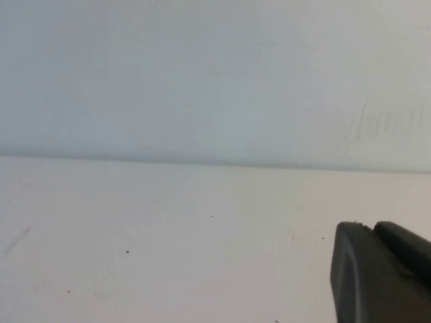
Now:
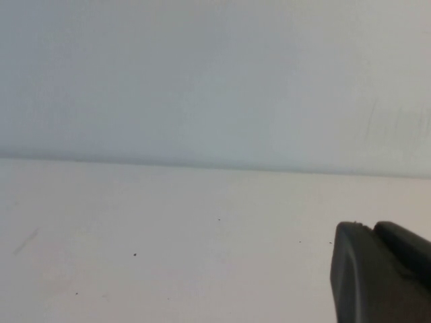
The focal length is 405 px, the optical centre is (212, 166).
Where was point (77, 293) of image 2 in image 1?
[69, 291]
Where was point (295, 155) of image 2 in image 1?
[288, 151]
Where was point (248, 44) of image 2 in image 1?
[240, 40]
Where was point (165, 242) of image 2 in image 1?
[158, 239]
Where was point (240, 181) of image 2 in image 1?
[233, 177]
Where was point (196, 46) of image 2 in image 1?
[189, 42]
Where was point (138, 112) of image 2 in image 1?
[130, 109]
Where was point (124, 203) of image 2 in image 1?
[116, 200]
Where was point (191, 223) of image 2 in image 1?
[184, 220]
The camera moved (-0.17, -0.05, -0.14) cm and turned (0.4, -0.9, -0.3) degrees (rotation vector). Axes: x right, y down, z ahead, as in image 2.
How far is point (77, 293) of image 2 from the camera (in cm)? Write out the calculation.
In image 1: (69, 291)
Lens distortion: small
With the camera's turn undone = (69, 291) rotated by (-0.4, 0.9, 0.3) degrees = (75, 293)
Disparity in x = 75 − 77 = -2 px, too small to triangulate
Estimated depth ≈ 42.9 cm
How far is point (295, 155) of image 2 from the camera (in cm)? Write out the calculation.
In image 1: (288, 151)
Lens distortion: small
With the camera's turn undone = (288, 151) rotated by (-0.4, 0.9, 0.3) degrees = (295, 154)
Disparity in y = 154 − 155 = -1 px, too small to triangulate
Estimated depth ≈ 79.3 cm
